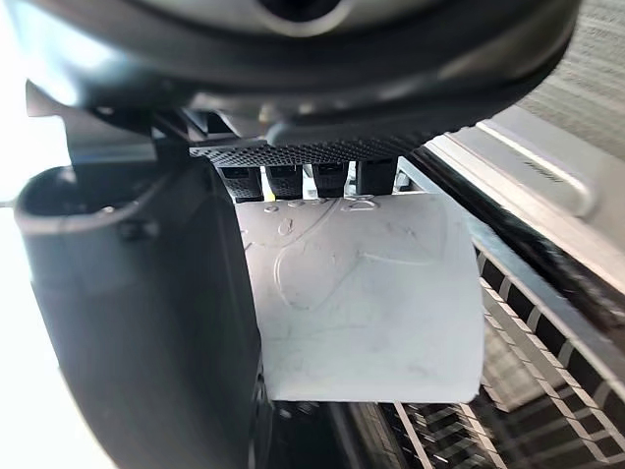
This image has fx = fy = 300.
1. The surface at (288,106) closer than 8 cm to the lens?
yep
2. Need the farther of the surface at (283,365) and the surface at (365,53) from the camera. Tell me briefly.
That's the surface at (283,365).
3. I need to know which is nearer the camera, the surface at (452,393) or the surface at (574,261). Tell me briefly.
The surface at (452,393) is closer to the camera.
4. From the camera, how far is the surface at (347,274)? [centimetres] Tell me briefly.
I'd say 8.0 cm.
